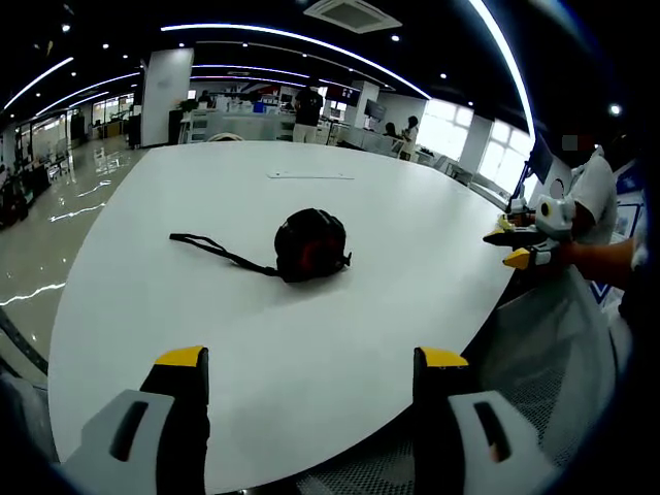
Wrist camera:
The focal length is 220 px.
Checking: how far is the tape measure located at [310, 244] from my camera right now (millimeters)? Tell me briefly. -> Depth: 242 millimetres.
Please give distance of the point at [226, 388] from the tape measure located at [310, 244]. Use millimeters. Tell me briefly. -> About 172 millimetres, straight-line.
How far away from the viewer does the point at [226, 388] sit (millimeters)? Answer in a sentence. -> It's 149 millimetres away.
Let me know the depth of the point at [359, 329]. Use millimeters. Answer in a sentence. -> I'd say 234 millimetres.
